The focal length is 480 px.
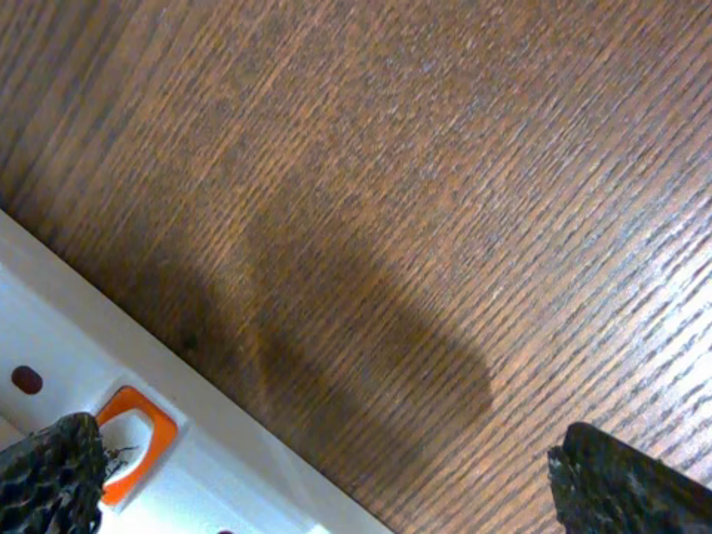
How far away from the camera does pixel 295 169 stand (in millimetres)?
112

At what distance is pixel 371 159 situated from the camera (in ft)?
0.361

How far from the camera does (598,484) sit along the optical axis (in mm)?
83

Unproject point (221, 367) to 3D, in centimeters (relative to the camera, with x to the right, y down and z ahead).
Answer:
(-3.4, 2.5, 12.0)

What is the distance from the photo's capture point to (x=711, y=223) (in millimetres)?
107

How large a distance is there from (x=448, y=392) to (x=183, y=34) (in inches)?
4.14

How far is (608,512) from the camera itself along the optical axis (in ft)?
0.267

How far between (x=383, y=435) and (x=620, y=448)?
2.20 inches

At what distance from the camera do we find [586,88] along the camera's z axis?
0.343ft

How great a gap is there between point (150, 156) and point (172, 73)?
20 millimetres

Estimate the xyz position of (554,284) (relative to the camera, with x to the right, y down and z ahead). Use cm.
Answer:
(4.5, 0.4, 11.2)

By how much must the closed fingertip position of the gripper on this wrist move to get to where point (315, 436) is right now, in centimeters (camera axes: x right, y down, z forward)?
(-0.6, 0.9, 2.7)

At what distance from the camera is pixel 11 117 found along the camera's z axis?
0.115 metres

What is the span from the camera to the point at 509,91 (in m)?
0.106

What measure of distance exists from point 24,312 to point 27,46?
2.57 inches

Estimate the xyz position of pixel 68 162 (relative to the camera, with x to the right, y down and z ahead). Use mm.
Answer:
(-72, -26, 116)

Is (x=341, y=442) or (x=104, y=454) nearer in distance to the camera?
(x=104, y=454)

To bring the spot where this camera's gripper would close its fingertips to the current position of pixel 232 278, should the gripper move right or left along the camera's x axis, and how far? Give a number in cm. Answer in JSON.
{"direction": "left", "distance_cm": 2.6}

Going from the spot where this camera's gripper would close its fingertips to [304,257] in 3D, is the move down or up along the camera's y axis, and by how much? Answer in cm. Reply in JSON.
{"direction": "up", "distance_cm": 3.7}

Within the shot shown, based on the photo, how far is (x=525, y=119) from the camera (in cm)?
10.6

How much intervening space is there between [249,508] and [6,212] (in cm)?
9.5

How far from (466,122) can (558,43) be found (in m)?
0.025

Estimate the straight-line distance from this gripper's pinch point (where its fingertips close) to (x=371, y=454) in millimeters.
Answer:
31

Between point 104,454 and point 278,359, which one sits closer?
point 104,454
